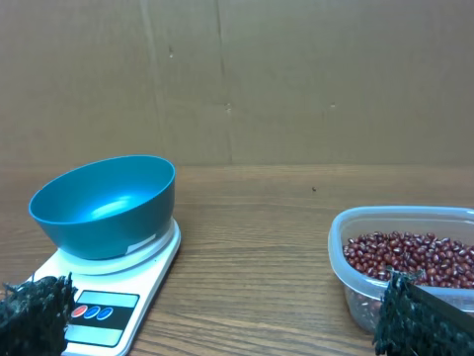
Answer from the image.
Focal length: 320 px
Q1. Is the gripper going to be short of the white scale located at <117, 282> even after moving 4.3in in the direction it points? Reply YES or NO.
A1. YES

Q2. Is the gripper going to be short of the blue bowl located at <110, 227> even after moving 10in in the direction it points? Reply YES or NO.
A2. NO

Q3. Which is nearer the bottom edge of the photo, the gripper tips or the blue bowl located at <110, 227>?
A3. the gripper tips

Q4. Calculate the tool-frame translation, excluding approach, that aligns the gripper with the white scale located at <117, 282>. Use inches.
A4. left: 4.8in; down: 6.8in

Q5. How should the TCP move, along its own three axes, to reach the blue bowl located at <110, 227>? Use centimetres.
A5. left: 11.9cm; down: 10.6cm; forward: 19.3cm

